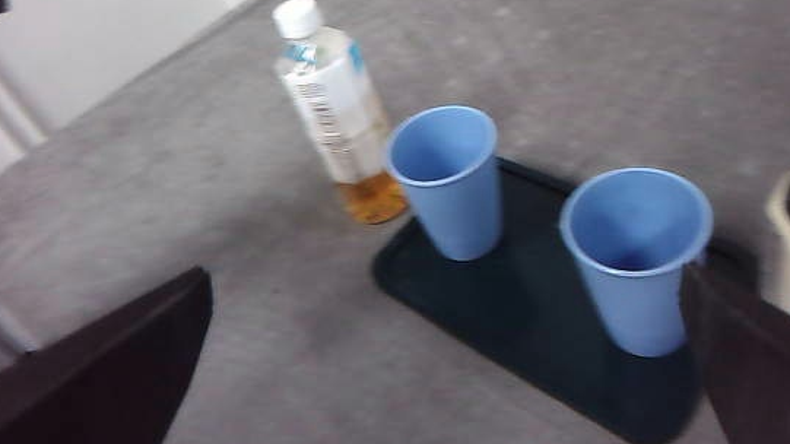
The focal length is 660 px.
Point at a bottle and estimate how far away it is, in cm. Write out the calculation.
Pixel: (321, 67)
Endpoints: (306, 126), (374, 91)
Span in pixels = √((374 - 306)² + (126 - 91)²) = 76 px
Real span ≈ 6.1 cm
Depth = focal length · real span / span in pixels = 660 · 6.1 / 76 = 53.0 cm
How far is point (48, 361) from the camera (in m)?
0.087
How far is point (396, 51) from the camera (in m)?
0.781
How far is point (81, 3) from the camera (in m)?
1.224
